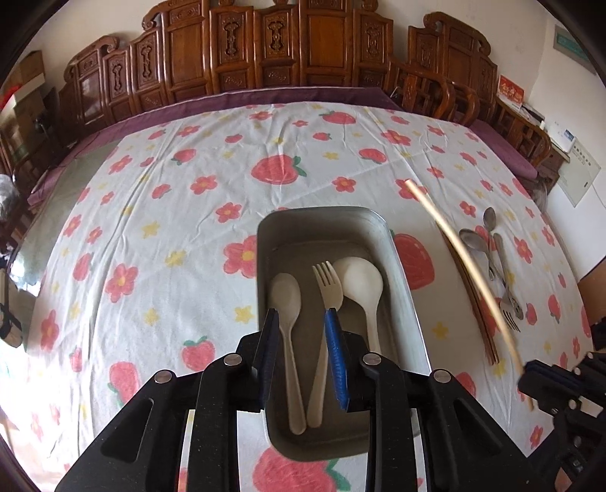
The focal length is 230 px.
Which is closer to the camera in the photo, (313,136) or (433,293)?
(433,293)

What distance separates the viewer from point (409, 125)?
0.469 meters

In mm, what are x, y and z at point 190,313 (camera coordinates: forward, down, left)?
(213, 56, 114)

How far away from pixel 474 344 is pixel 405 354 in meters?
0.104

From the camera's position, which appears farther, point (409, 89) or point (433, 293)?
point (409, 89)

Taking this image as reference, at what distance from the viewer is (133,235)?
0.872ft

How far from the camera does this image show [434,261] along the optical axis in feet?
0.831

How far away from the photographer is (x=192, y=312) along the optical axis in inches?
8.42

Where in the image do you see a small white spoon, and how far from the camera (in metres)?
(285,295), 0.212 metres

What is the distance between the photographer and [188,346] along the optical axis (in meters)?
0.194

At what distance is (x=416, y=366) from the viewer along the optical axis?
0.515 ft

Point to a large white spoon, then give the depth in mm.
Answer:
[358, 280], 209 mm

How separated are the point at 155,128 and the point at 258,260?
57.1cm

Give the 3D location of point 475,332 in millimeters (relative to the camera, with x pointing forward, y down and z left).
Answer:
(203, 85, -197)

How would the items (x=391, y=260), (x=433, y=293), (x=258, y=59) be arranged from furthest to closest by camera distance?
(x=258, y=59), (x=433, y=293), (x=391, y=260)

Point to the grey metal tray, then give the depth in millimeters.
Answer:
(322, 227), 240 millimeters

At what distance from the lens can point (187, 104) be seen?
827mm

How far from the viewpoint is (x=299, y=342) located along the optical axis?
20.0cm

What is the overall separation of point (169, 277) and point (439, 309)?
0.996 feet

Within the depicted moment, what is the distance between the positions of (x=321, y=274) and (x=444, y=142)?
49.3 cm

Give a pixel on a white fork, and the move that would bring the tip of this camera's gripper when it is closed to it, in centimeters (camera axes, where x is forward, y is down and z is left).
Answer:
(328,290), offset (8.4, -0.5, -2.4)
